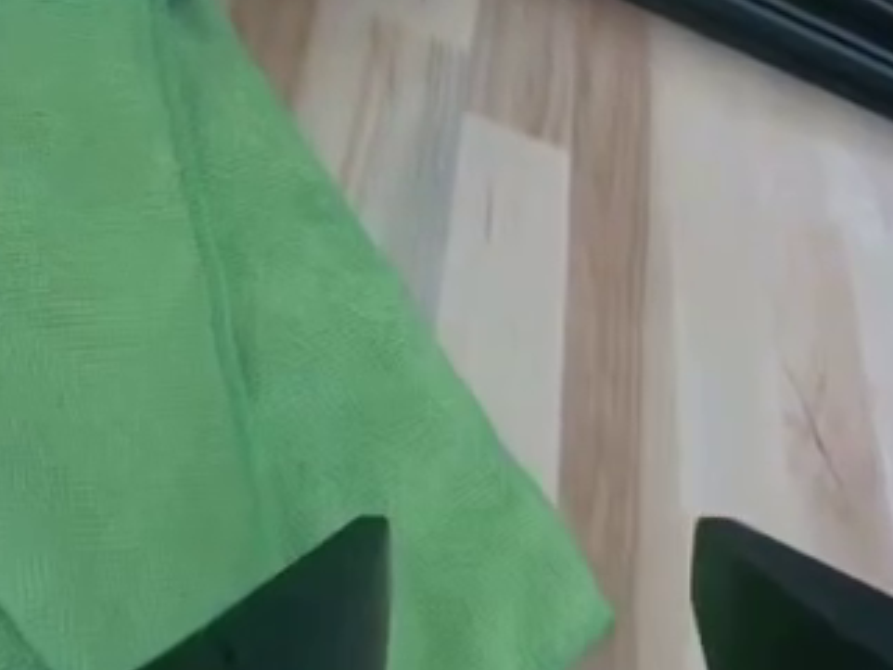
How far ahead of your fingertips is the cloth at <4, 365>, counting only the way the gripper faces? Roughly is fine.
0.11 m.

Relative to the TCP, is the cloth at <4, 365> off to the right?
No.

